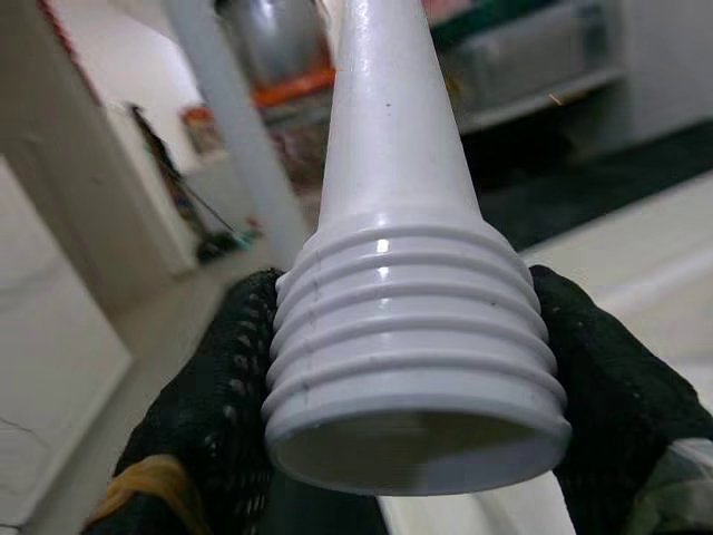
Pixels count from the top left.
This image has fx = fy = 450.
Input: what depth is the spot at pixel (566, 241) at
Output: 403 millimetres
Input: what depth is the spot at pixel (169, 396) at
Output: 62 millimetres
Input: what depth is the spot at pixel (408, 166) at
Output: 80 millimetres
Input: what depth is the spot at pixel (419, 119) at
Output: 88 millimetres
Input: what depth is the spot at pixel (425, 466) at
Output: 78 millimetres
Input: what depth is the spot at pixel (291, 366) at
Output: 65 millimetres
